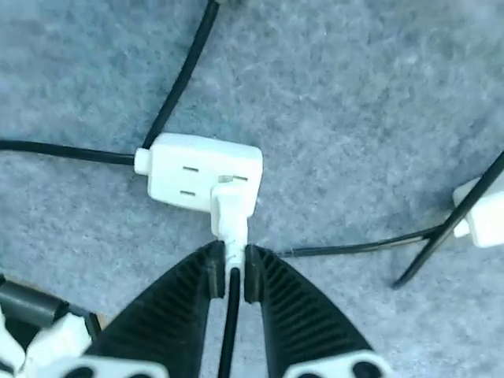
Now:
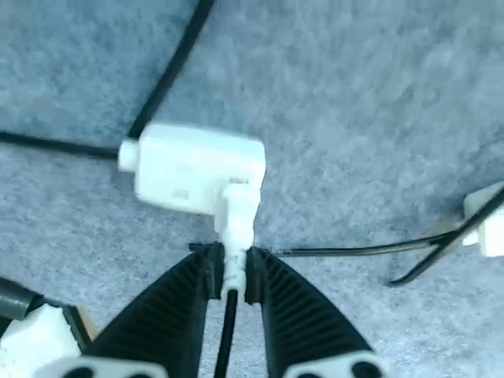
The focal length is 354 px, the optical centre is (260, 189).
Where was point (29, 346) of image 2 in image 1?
[53, 354]
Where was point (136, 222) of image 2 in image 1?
[150, 227]
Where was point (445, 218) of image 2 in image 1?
[437, 213]
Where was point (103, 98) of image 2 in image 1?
[120, 114]
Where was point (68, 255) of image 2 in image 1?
[89, 261]
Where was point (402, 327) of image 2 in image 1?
[412, 333]
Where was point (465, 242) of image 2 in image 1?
[456, 234]
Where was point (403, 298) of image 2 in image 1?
[409, 301]
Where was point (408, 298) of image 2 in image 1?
[413, 300]
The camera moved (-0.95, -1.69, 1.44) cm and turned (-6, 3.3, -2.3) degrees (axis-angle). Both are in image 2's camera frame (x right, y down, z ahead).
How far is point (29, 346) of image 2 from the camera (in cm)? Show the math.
In image 1: (53, 354)
Lens distortion: small
Corrected for the turn = (53, 354) rotated by (6, -3.3, 2.3) degrees = (28, 307)
Parallax in y = 307 - 346 = -39 px
Pixels from centre = 307 - 189 = 118 px
Depth = (focal length * move down - pixels from centre * move ahead) / parallax = (354 * (-1.69) - 118 * 1.44) / (-39) = (-598.26 - 169.92) / (-39) = -768.18 / (-39) = 19.7 cm
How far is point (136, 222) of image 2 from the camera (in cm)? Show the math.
In image 1: (150, 227)
Lens distortion: small
Corrected for the turn = (150, 227) rotated by (6, -3.3, 2.3) degrees = (127, 185)
Parallax in y = 185 - 222 = -37 px
Pixels from centre = 185 - 189 = -4 px
Depth = (focal length * move down - pixels from centre * move ahead) / parallax = (354 * (-1.69) - (-4) * 1.44) / (-37) = (-598.26 - (-5.76)) / (-37) = -592.5 / (-37) = 16.0 cm
